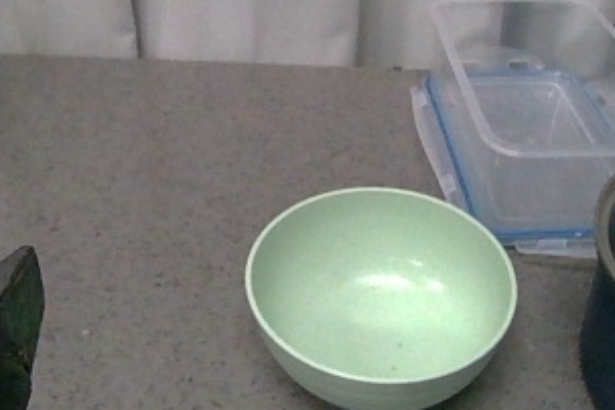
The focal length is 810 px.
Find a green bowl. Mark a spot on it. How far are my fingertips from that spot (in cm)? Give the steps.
Where the fingertips would meet: pixel (356, 266), depth ≈ 10.0 cm
Green bowl: pixel (380, 289), depth ≈ 45.9 cm
Ahead = object depth - fingertip depth = 45.9 - 10.0 = 35.9 cm
Right of the fingertips ≈ 4.2 cm
Down from the fingertips ≈ 9.3 cm
Distance = sqrt(ahead^2 + right^2 + down^2) = sqrt(35.9^2 + 4.2^2 + 9.3^2) = 37.3 cm
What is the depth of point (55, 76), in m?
0.701
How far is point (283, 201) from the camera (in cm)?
54.3
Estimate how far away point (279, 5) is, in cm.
67.5
